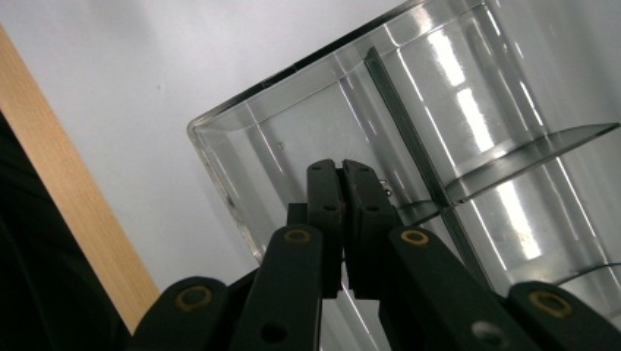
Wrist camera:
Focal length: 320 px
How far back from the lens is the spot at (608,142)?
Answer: About 12.4 centimetres
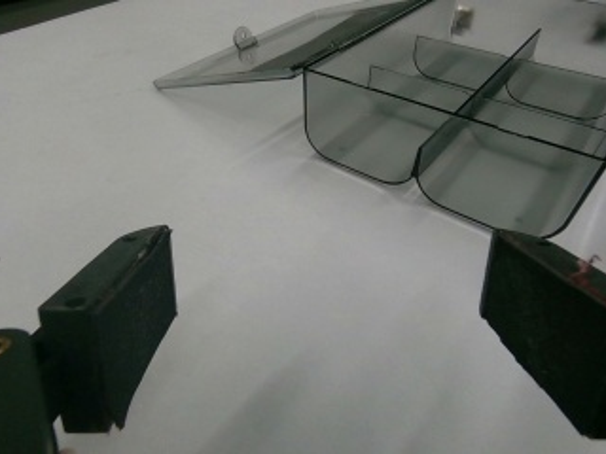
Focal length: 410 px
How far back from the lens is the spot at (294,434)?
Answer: About 11.7 centimetres
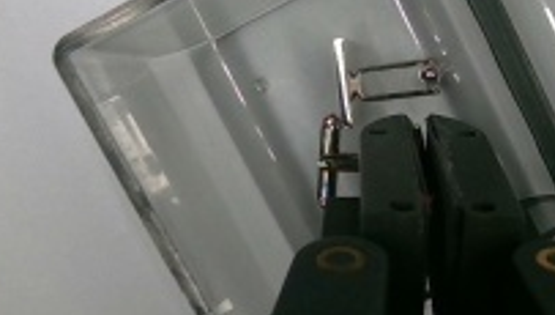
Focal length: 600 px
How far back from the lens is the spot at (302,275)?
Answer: About 6.6 centimetres
